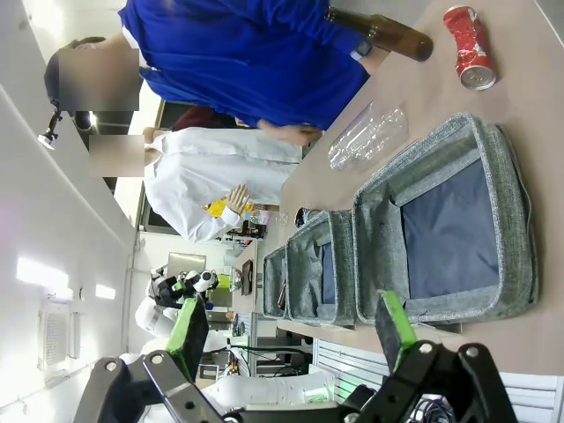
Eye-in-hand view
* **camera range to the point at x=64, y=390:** 2230 mm.
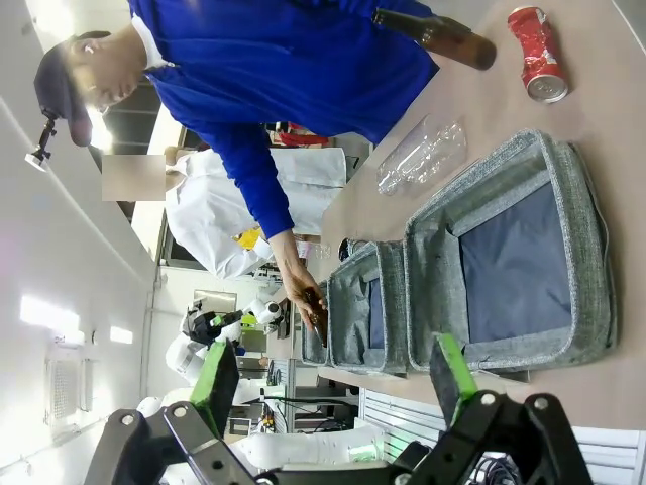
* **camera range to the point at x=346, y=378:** 951 mm.
